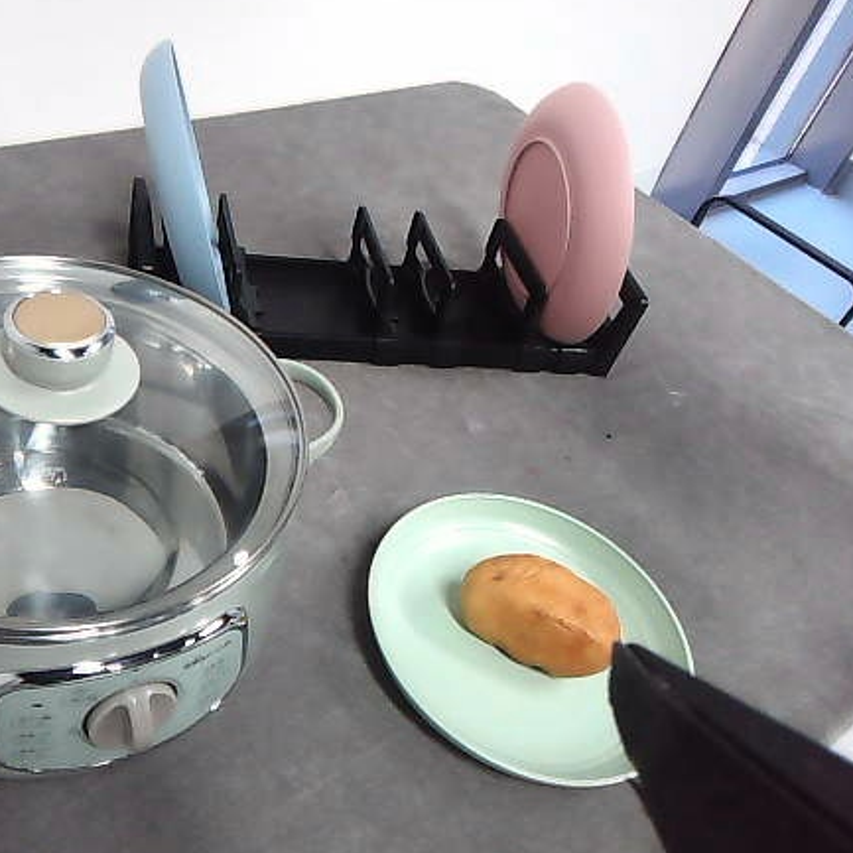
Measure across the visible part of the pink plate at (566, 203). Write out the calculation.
Actual size ≈ 19.4 cm
Edges: (567, 85), (567, 343)
Size in pixels = 343 - 85 = 258 px
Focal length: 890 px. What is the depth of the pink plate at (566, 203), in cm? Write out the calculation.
Distance = focal length × actual size / size in pixels = 890 × 19.4 / 258 = 66.9 cm
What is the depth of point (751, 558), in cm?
65.3
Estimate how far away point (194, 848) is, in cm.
43.1
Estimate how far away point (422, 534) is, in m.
0.59
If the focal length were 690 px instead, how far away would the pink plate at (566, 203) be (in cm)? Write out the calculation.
Distance = focal length × actual size / size in pixels = 690 × 19.4 / 258 = 51.9 cm
